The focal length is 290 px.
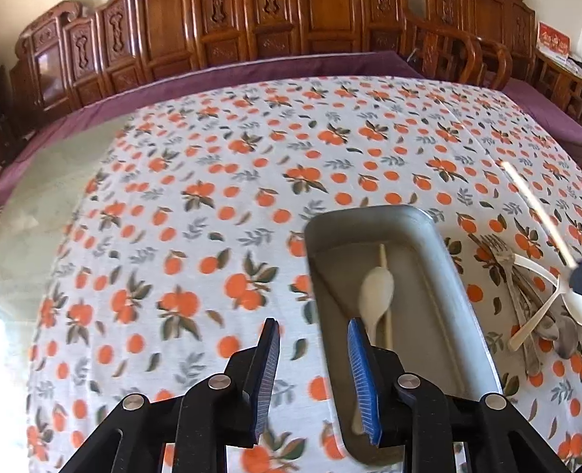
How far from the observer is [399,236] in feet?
0.941

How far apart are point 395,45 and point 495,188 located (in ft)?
3.488

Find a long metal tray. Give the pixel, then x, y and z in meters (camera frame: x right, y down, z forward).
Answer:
(421, 295), at (0.125, 0.056, 0.255)

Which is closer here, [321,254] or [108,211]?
[321,254]

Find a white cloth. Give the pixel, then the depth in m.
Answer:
(221, 179), 0.385 m

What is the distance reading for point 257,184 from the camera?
371 millimetres

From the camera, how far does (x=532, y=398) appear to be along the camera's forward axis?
171 mm

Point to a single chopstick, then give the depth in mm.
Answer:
[384, 264], 275 mm

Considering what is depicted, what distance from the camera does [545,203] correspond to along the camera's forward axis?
0.322 metres

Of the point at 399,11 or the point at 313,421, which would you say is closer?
the point at 313,421

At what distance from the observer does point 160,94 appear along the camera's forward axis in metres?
0.931

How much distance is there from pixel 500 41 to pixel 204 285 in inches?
66.46

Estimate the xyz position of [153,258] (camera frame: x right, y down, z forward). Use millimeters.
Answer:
(-159, 23, 310)

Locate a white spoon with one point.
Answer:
(377, 292)

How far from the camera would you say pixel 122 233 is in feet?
1.119

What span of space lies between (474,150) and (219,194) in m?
0.411

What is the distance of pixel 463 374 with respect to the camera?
0.650ft

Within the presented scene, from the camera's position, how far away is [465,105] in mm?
517

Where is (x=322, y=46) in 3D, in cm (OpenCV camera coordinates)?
(11.5, -82.0, 105.3)

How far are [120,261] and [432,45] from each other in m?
1.129

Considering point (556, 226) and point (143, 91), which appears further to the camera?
point (143, 91)

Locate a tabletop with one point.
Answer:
(22,198)
